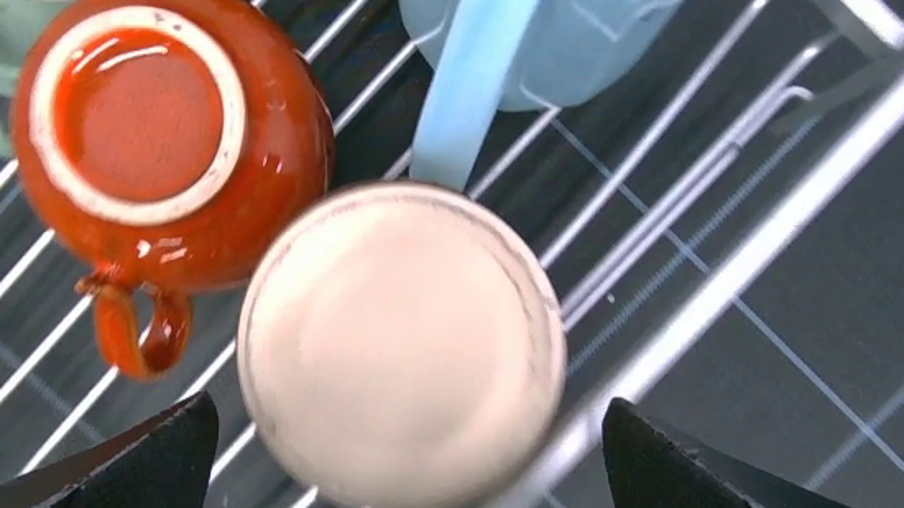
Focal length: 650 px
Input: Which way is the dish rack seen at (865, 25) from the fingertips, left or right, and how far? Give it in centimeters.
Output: 13 cm right to line up with the dish rack seen at (865, 25).
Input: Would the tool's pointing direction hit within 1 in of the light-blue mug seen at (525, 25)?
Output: no
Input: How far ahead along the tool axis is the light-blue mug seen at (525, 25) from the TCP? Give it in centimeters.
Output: The light-blue mug seen at (525, 25) is 5 cm ahead.
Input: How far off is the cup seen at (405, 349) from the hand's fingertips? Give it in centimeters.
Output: Distance is 3 cm.
